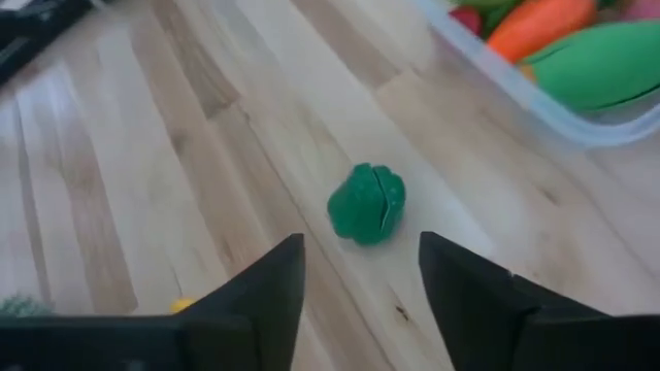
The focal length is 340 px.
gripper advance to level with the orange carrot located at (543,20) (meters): 0.133
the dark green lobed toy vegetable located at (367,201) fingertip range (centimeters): 8.7
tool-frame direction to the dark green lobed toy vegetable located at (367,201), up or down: down
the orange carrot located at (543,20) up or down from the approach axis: up
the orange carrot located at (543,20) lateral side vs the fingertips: right
